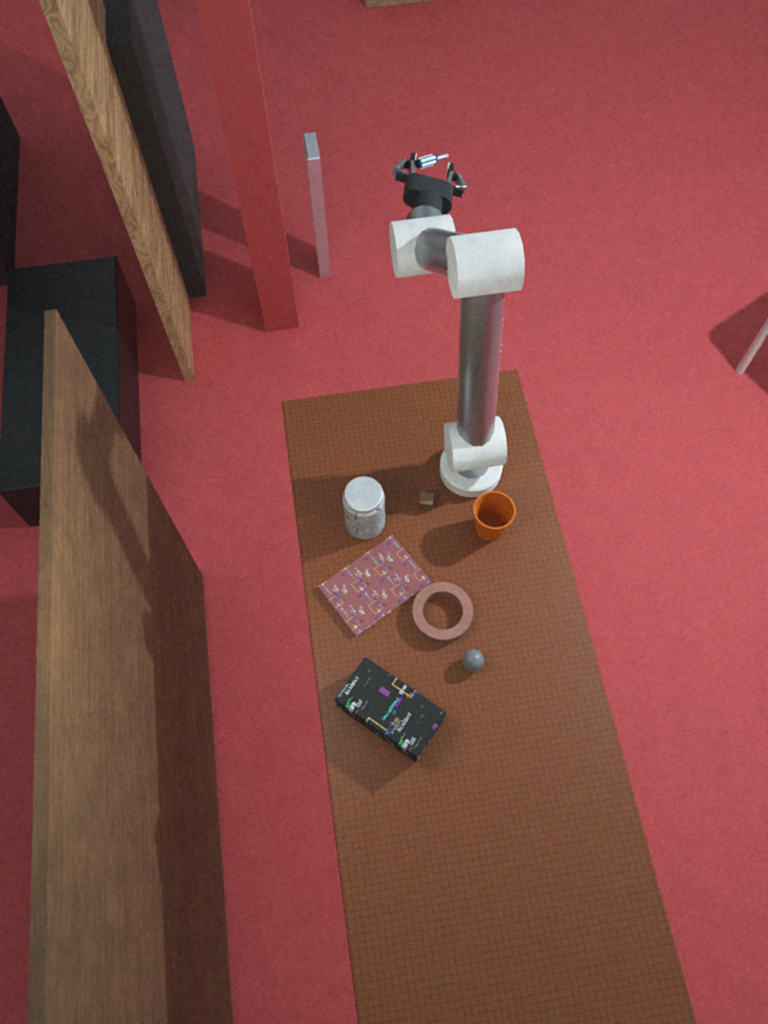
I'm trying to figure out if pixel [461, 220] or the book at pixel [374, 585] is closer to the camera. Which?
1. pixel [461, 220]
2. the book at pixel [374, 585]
2
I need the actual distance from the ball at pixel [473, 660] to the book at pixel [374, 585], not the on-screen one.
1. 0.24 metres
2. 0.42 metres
1
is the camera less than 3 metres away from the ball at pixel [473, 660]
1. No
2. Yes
2
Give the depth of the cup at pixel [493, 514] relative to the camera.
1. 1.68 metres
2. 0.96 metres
1
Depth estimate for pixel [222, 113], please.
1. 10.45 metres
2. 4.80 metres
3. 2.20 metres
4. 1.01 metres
3
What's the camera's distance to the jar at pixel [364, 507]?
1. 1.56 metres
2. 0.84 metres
1
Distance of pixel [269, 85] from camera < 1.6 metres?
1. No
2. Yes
1
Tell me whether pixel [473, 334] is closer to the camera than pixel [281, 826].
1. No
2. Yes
2
